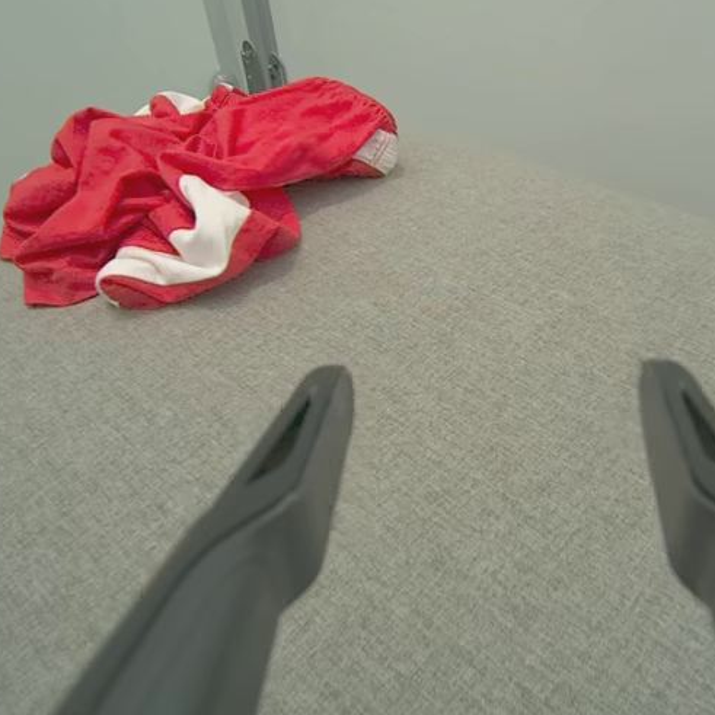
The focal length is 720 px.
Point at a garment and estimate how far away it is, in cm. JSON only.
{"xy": [155, 208], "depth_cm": 34.8}
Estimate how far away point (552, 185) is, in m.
0.452
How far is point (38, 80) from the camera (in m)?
0.839
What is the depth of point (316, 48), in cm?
102.9
